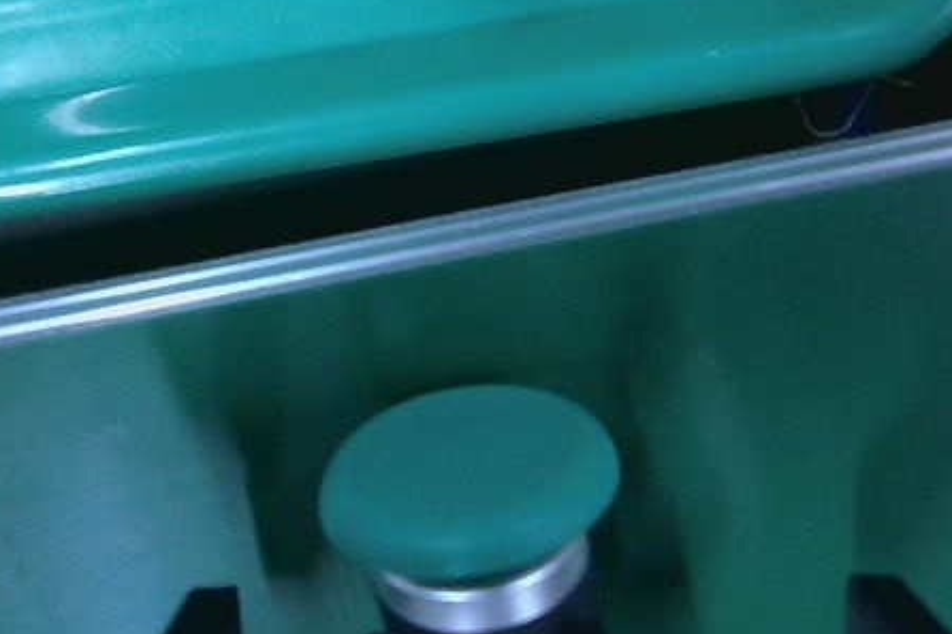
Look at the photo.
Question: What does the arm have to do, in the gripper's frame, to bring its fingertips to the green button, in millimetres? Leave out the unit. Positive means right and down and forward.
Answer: [-12, -29, -27]

